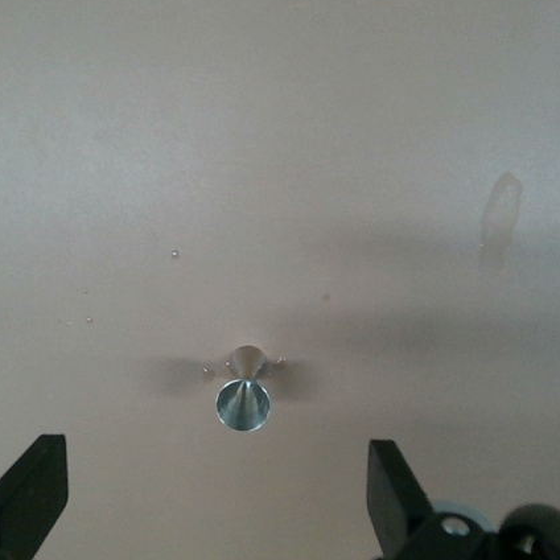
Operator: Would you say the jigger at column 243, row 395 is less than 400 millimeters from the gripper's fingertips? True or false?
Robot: True
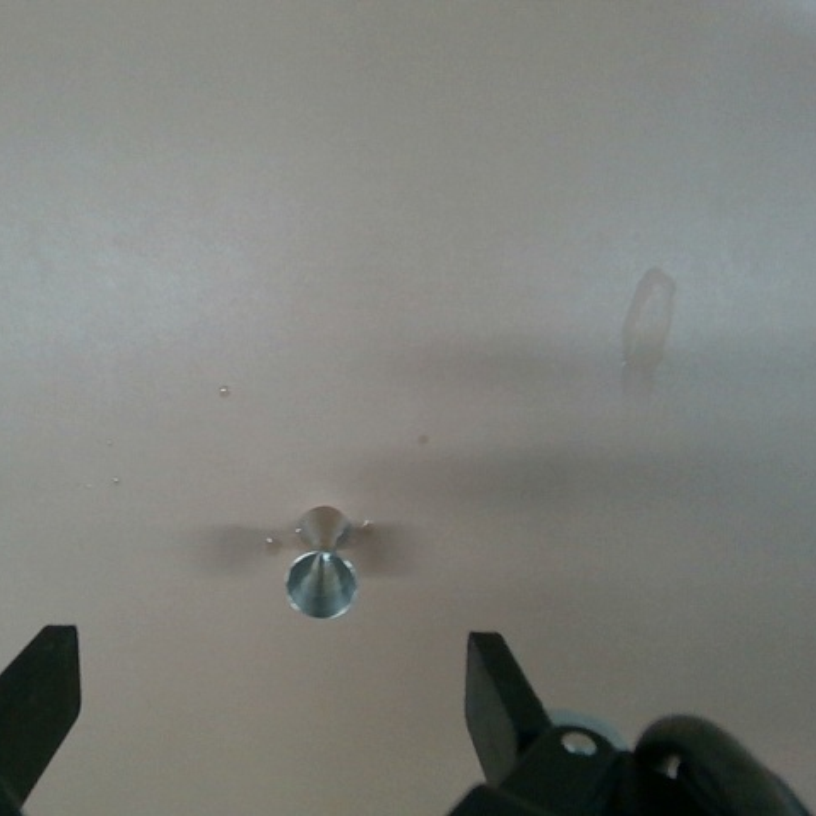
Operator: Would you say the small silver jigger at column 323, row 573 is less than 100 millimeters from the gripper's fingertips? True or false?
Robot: False
